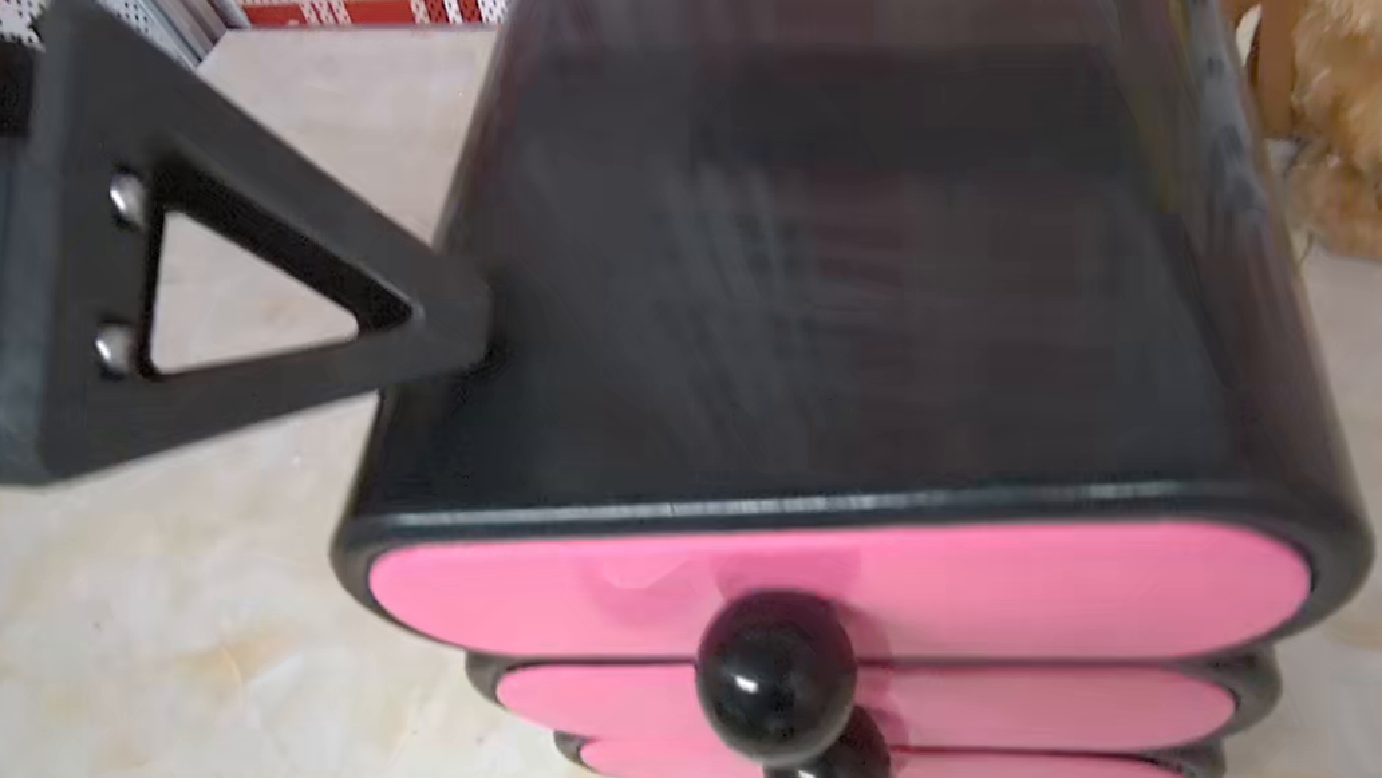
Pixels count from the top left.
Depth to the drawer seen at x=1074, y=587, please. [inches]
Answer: about 6.1 in
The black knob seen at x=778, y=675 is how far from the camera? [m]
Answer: about 0.158 m
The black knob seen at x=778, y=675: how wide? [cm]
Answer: about 2.8 cm
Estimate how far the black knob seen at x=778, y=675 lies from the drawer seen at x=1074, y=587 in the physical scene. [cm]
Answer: about 5.2 cm
